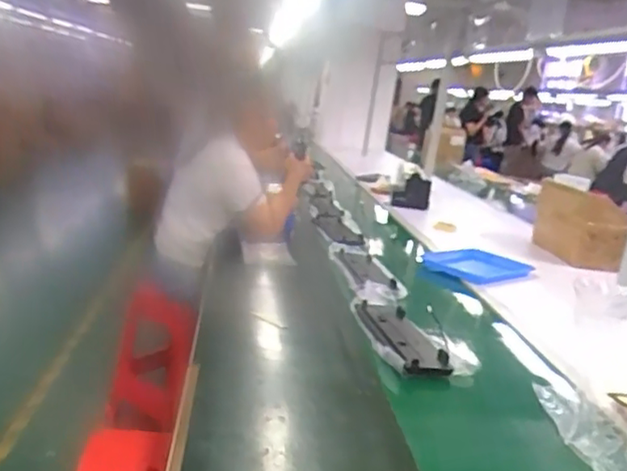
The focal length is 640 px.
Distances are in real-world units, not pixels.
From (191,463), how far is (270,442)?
11.9cm

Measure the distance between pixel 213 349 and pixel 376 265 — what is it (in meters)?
0.687

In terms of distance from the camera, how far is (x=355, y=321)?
1.386 meters

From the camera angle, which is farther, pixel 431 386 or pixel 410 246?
pixel 410 246

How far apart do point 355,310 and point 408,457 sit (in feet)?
1.872

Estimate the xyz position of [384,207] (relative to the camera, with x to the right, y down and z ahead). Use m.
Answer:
(0.313, -0.123, 2.822)

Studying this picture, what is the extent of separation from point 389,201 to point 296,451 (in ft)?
6.915

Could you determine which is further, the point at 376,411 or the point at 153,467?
the point at 153,467

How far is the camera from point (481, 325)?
7.594 ft

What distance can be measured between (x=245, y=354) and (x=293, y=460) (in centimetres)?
33.6

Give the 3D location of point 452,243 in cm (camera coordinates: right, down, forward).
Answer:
(56.6, 3.1, 260.2)

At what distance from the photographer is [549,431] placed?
989 mm

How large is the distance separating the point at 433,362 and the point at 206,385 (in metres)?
0.425

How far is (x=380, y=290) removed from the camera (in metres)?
1.485

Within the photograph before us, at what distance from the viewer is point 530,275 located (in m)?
1.933

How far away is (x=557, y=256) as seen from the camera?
2.347 m

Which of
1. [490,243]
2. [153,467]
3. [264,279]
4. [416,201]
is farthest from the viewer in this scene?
[416,201]

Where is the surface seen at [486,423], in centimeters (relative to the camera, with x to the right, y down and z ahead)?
(27.7, 30.0, 101.8)

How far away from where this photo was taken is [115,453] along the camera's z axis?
1247 millimetres

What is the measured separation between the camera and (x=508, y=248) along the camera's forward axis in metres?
2.470

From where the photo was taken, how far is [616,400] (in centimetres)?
109.9

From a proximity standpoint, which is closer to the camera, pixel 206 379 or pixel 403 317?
pixel 206 379

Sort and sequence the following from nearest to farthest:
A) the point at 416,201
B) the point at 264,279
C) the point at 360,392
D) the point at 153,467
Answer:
1. the point at 360,392
2. the point at 153,467
3. the point at 264,279
4. the point at 416,201
